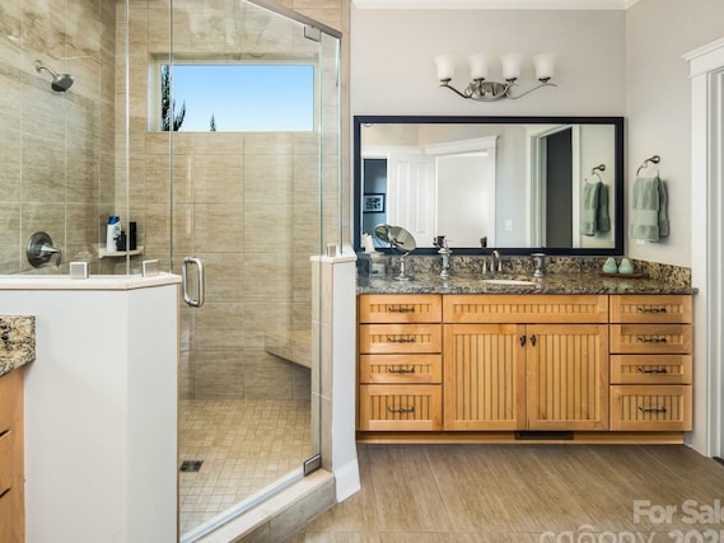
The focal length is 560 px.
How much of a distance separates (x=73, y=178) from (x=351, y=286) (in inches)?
48.4

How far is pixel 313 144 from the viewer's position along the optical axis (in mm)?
2395

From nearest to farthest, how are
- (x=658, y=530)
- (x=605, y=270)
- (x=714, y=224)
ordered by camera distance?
(x=658, y=530), (x=714, y=224), (x=605, y=270)

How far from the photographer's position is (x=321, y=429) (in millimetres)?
2464

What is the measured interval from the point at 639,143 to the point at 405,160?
1.45 m

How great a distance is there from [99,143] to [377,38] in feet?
7.07

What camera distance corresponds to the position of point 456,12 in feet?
11.7

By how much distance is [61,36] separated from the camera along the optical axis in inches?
93.4

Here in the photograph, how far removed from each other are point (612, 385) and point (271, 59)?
2.37 metres

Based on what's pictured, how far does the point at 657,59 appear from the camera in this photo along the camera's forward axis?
130 inches

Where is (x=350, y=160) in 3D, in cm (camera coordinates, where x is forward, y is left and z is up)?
(360, 7, 71)

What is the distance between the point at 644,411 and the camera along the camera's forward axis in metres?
3.03

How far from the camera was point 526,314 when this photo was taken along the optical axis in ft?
9.89

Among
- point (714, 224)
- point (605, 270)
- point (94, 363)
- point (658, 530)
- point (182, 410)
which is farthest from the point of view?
point (605, 270)

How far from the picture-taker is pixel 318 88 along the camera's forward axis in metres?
2.39

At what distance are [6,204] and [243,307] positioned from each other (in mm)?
1041

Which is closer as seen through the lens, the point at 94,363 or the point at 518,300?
the point at 94,363

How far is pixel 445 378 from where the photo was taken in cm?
301

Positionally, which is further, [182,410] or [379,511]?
[379,511]

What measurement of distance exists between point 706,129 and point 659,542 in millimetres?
2008

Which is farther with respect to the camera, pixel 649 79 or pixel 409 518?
pixel 649 79

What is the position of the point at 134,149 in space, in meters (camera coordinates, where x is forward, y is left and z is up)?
(1.74, 0.70, 0.38)

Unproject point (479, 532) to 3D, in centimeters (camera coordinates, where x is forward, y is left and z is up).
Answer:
(220, -45, -101)
